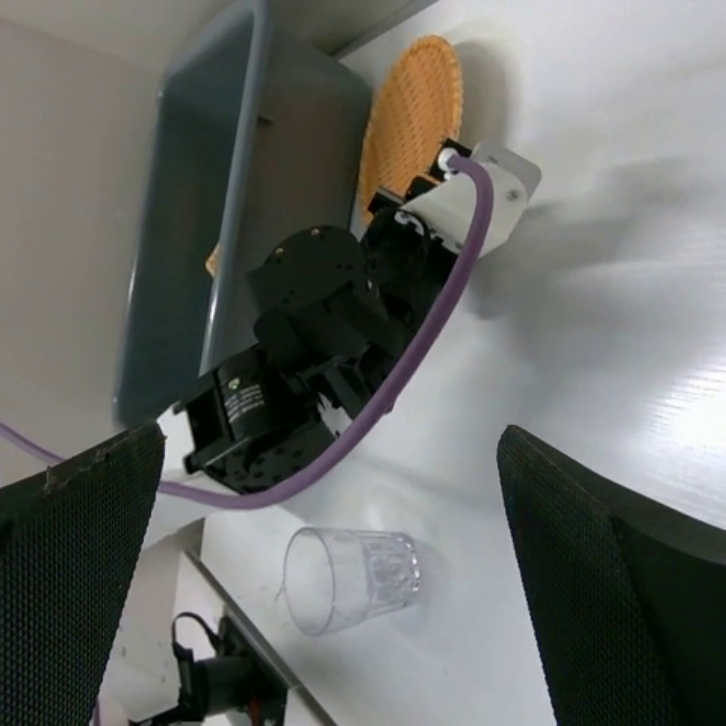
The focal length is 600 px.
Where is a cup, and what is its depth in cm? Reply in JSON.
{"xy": [347, 575], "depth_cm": 45.0}
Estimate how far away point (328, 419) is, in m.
0.35
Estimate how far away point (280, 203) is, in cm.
56.3
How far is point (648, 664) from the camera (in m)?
0.07
